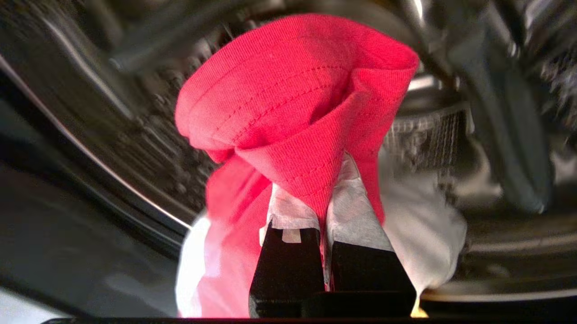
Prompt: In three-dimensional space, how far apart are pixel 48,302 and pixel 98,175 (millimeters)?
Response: My estimate is 87 millimeters.

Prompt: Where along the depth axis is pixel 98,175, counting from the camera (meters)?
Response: 0.218 meters from the camera.

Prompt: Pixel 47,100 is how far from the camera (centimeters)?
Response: The depth is 19.0 centimeters.

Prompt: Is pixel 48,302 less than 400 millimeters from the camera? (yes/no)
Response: yes

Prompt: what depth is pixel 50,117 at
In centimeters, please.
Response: It's about 19.3 centimeters away.

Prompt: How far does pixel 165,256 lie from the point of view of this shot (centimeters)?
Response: 23.0 centimeters.

